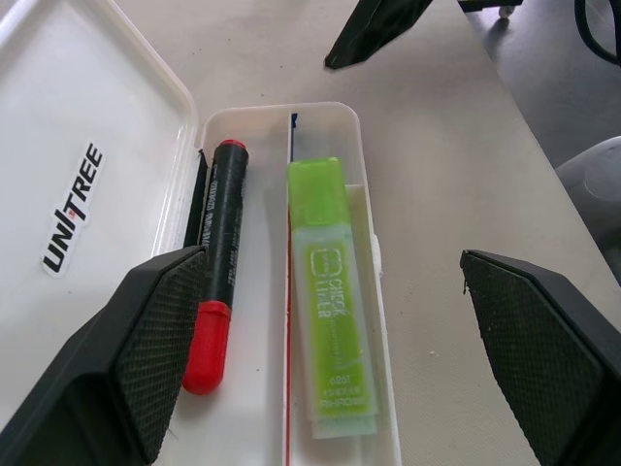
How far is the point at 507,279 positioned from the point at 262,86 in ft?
0.668

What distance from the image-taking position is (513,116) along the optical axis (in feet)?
0.705

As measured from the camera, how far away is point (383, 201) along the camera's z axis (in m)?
0.191

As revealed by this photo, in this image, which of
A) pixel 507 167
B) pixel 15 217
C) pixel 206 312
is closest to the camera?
pixel 15 217

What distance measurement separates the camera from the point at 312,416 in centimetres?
13.4

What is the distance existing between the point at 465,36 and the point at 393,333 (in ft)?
0.701

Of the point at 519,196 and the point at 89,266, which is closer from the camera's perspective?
the point at 89,266

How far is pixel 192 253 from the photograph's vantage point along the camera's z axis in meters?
0.095

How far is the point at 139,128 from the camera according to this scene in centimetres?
18.2

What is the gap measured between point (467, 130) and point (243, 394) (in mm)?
176

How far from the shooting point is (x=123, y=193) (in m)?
0.163

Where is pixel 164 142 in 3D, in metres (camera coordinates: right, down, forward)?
(-0.075, -0.048, 0.197)

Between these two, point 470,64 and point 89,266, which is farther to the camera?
point 470,64

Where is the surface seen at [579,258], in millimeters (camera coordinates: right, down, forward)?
(119, 11, 165)

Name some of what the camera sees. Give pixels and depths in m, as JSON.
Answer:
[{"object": "red marker", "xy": [215, 263], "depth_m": 0.164}, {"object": "green marker", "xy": [330, 292], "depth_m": 0.152}]

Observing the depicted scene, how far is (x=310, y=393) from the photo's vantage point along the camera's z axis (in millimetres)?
139

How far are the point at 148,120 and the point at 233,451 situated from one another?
6.09 inches

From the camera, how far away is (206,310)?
0.502 feet
